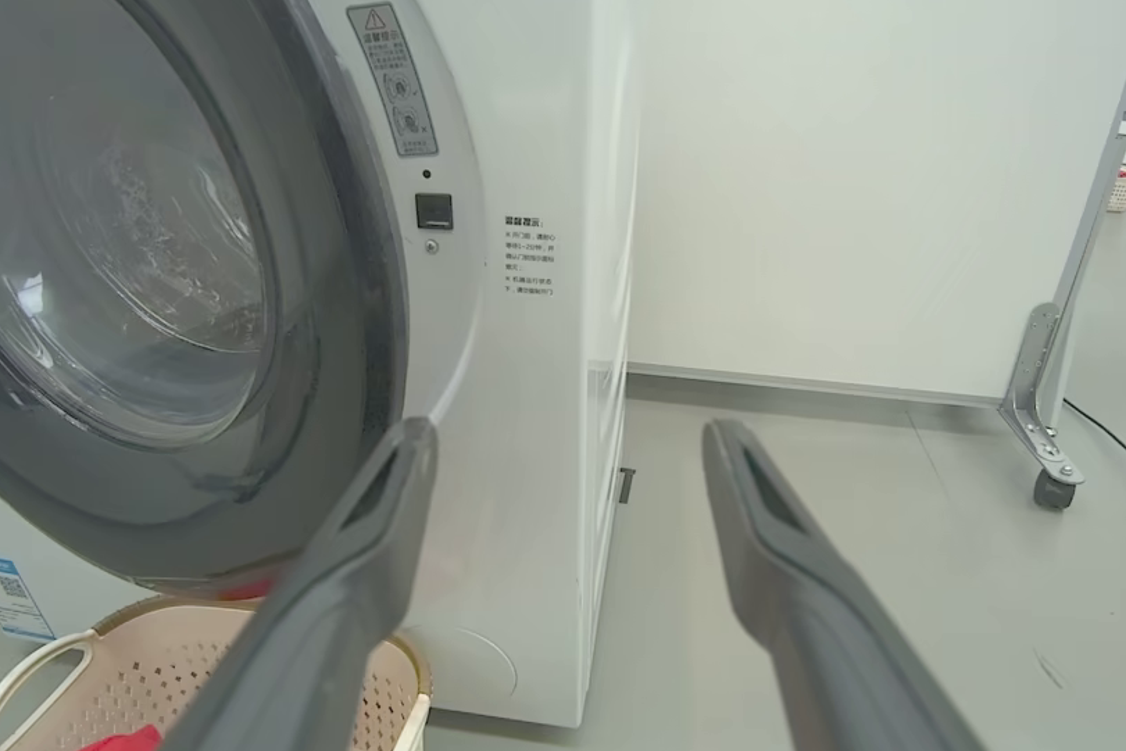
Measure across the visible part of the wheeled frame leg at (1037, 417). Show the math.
Actual size ≈ 23.7 cm
Endpoints: (1026, 329), (1049, 508)
Size in the image = sqrt((1049 - 1026)^2 + (508 - 329)^2) = 180 px
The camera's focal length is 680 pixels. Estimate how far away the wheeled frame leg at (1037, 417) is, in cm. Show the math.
Depth = focal length * actual size / size in the image = 680 * 23.7 / 180 = 89.5 cm
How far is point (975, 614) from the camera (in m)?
0.695
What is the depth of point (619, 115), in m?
0.412
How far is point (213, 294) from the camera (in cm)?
45.8
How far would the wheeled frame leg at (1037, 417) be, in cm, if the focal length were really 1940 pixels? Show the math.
Depth = focal length * actual size / size in the image = 1940 * 23.7 / 180 = 255.4 cm
